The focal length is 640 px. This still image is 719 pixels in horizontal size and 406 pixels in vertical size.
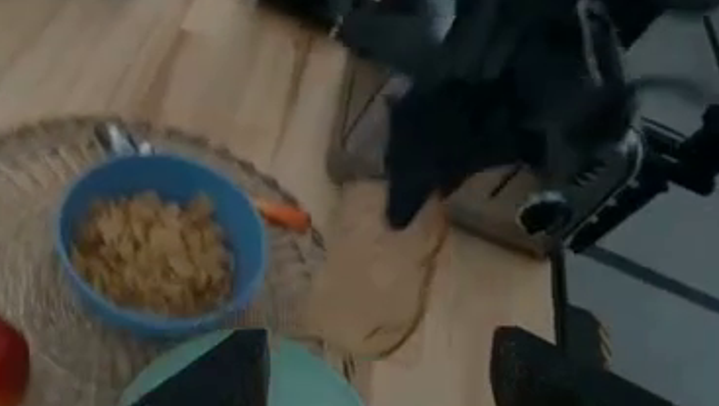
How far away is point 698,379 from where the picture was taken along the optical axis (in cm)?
202.3

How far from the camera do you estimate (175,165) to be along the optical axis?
0.51 metres

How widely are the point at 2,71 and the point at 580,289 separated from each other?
6.026 ft

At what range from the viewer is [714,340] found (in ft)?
7.12

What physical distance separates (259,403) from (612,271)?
225.1 centimetres

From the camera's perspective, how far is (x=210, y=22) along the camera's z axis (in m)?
0.73

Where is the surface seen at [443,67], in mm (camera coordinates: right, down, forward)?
(40, -65, 314)

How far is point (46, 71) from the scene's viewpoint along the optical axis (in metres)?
0.59

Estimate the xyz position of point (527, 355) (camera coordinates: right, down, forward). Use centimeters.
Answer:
(2.4, 2.2, 9.1)

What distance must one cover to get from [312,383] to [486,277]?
0.26 metres

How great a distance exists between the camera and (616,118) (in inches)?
13.59

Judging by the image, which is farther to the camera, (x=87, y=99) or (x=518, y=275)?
(x=518, y=275)

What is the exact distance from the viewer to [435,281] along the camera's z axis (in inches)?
25.25

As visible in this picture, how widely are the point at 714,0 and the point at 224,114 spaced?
467 mm

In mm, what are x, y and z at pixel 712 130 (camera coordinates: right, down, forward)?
(498, -101, 925)

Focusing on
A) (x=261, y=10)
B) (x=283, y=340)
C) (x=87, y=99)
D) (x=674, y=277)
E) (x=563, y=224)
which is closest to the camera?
(x=283, y=340)

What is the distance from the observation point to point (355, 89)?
0.69 metres

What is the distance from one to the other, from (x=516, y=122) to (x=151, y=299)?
0.906 ft

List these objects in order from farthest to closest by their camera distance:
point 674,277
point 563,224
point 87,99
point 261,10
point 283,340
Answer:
point 674,277 → point 261,10 → point 563,224 → point 87,99 → point 283,340

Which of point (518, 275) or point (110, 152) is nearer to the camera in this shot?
point (110, 152)

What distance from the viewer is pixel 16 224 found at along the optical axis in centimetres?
48.7

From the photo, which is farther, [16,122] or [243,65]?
[243,65]

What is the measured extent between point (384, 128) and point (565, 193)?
0.19 m
